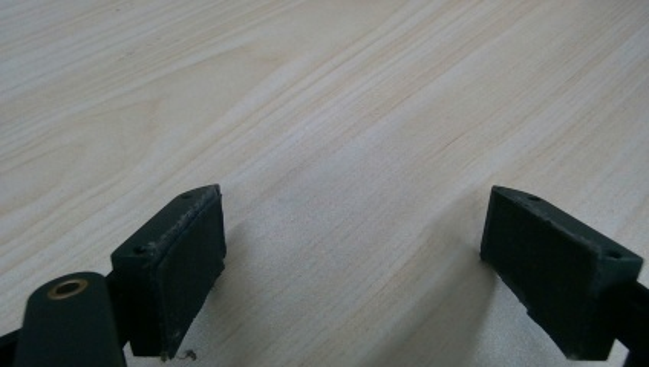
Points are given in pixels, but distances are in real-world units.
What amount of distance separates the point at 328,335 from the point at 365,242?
1.20 inches

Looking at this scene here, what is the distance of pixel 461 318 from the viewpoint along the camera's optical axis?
9.8 centimetres

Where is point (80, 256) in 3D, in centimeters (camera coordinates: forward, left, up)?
(10.6, 7.9, -2.3)

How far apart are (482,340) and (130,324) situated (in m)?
0.090

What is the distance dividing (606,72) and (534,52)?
3.1 cm

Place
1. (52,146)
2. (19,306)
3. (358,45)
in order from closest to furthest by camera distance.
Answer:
(19,306) → (52,146) → (358,45)

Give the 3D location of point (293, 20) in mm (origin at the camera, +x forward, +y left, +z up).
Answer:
(159, 15, 78)

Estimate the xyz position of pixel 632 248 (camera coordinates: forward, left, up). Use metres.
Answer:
(0.107, -0.100, -0.021)

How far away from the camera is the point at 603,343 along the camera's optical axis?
5.7 centimetres

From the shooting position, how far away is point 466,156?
124 millimetres

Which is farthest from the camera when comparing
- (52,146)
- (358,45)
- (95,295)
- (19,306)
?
(358,45)

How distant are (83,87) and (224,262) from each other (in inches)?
3.99

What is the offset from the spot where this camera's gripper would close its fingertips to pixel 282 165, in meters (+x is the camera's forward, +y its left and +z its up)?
(0.008, 0.025, 0.014)

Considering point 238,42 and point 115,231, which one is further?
point 238,42

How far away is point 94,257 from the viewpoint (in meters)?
0.106

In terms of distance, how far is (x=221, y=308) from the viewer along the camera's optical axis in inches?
3.89

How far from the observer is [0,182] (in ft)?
0.387

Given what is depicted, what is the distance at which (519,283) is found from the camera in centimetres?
7.3

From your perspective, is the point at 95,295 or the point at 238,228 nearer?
the point at 95,295

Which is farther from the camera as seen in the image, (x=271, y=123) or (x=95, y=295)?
(x=271, y=123)

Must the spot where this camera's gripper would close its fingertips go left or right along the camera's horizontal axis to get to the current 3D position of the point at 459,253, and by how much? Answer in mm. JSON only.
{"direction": "right", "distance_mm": 34}

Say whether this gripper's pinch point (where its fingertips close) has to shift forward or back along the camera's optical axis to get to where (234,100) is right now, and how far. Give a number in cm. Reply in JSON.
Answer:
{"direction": "forward", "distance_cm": 2.2}

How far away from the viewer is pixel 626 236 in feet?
0.359

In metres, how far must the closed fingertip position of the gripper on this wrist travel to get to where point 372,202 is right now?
0.007

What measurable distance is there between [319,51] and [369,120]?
4.4cm

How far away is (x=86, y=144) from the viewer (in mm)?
126

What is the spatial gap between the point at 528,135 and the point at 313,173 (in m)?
0.086
